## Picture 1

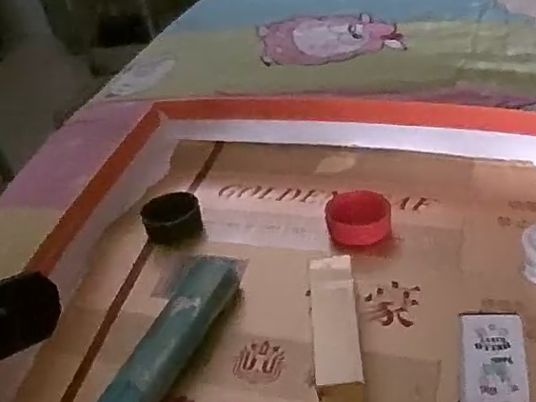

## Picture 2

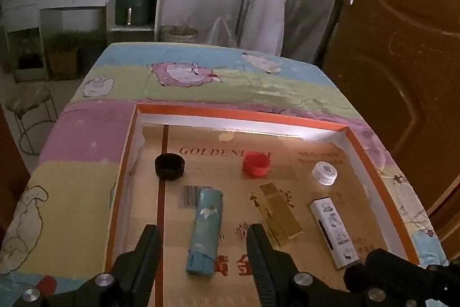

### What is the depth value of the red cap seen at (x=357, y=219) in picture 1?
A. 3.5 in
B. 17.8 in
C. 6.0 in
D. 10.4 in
D. 10.4 in

